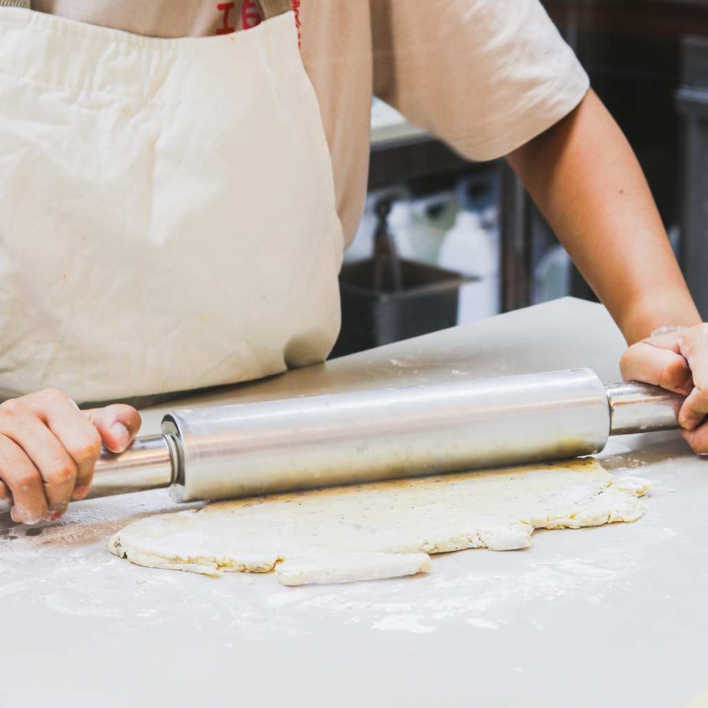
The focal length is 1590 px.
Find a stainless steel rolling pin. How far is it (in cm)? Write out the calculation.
Pixel: (382, 437)
Edges: (97, 467), (679, 399)
Size in the image = √((679 − 97)² + (467 − 399)²) = 586 px
Actual size ≈ 43.2 cm
Depth = focal length × actual size / size in the image = 1590 × 43.2 / 586 = 117.2 cm
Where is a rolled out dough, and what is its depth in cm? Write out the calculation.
Pixel: (382, 523)
Edges: (115, 552), (646, 489)
Size in the image = √((646 − 115)² + (552 − 489)²) = 535 px
Actual size ≈ 37.7 cm
Depth = focal length × actual size / size in the image = 1590 × 37.7 / 535 = 112.0 cm
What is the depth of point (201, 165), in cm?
129.1
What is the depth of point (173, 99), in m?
1.284
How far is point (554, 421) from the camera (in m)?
1.190
